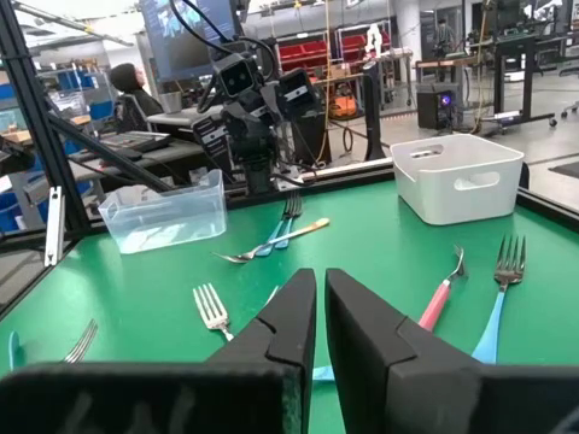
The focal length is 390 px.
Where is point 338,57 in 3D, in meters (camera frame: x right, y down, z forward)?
(0.561, -1.843, 4.548)

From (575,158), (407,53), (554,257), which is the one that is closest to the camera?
(554,257)

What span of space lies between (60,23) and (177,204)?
4034mm

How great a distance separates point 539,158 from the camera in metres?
3.359

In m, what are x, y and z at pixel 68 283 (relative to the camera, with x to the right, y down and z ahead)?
(-0.315, 0.095, 0.553)

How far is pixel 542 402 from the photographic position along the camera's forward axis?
1.44 inches

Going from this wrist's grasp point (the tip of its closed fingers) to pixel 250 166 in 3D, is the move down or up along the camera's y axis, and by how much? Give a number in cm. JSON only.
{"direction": "up", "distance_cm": 11.3}

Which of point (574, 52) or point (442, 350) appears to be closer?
point (442, 350)

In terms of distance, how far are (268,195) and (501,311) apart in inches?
19.00

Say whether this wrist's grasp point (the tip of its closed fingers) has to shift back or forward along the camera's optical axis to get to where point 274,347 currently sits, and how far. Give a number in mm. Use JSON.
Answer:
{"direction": "back", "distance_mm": 46}

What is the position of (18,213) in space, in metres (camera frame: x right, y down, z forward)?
(-1.614, -0.018, 2.306)

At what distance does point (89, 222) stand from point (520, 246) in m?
0.723

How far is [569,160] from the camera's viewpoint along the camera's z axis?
3.239 metres

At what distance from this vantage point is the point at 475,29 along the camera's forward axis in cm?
442.2

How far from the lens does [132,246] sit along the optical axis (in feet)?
2.059

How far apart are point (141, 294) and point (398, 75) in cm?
485.8

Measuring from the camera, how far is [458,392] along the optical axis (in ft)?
0.128

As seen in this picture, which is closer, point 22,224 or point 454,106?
point 22,224

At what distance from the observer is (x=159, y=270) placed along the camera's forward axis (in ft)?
1.796

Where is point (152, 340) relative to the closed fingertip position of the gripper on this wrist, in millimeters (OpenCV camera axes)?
(-148, 106, 285)

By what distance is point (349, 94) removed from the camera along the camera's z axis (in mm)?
4805

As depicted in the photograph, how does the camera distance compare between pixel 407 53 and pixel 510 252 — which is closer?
pixel 510 252

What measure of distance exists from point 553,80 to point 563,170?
300.7cm

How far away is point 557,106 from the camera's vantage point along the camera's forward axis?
461.0 cm

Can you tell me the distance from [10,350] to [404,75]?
197.19 inches

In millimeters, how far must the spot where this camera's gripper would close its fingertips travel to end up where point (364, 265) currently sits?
377

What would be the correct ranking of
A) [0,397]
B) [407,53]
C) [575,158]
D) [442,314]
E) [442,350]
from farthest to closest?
[407,53] → [575,158] → [442,314] → [442,350] → [0,397]
